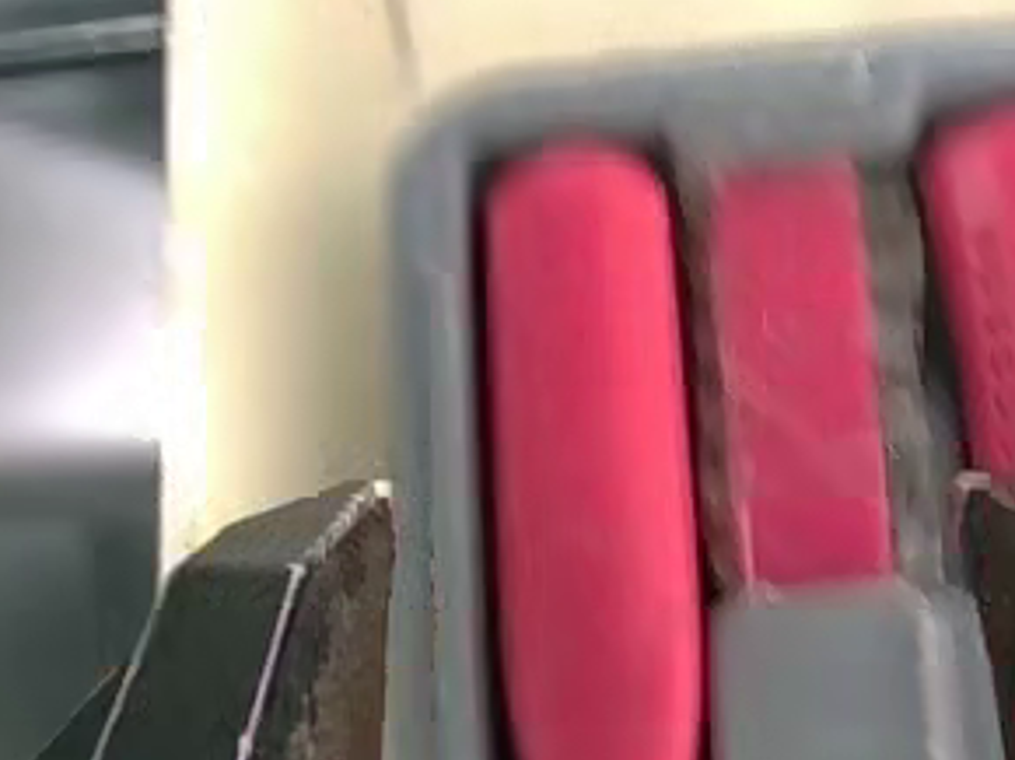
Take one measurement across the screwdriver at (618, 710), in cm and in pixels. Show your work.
Physical span ≈ 1.9 cm
Opposite edges: (509, 715), (698, 707)
Span in pixels = √((698 - 509)² + (715 - 707)²) = 189 px
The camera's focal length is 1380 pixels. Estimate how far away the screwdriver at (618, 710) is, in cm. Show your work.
Distance = focal length · physical span / span in pixels = 1380 · 1.9 / 189 = 13.9 cm
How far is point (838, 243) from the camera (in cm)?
14.2
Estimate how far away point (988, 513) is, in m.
0.10
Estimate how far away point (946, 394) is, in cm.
14.2
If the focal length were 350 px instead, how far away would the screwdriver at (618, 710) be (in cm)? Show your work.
Distance = focal length · physical span / span in pixels = 350 · 1.9 / 189 = 3.5 cm
